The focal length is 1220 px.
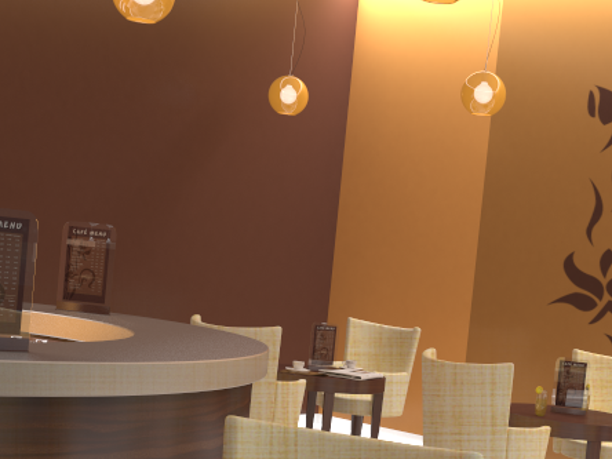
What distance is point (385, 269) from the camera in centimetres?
1022

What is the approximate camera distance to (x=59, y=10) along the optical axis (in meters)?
8.23

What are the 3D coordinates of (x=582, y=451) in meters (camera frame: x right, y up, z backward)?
(1.75, -1.40, -7.55)

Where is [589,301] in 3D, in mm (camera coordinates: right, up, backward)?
(2078, -521, -8830)

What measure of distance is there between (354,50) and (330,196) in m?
1.27

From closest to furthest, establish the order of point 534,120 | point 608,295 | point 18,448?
point 18,448 → point 608,295 → point 534,120

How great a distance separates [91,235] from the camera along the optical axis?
18.9 feet

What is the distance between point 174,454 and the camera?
154 inches

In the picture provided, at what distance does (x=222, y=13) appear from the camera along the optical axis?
31.2ft

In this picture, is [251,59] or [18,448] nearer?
[18,448]

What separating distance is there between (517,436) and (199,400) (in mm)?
2735

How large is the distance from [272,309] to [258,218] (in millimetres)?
770

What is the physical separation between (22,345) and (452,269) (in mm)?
6356

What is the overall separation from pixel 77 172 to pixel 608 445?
3949 mm

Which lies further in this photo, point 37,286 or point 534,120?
point 534,120

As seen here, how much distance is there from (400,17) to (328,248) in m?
2.03

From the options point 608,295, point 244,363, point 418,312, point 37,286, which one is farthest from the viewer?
point 418,312

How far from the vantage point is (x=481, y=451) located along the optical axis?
6.27 meters

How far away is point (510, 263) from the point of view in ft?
30.6

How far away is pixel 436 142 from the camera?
995 cm

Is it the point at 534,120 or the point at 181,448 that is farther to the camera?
the point at 534,120

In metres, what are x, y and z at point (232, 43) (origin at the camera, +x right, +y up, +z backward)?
(-0.55, 1.41, -9.61)

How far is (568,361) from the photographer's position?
718cm
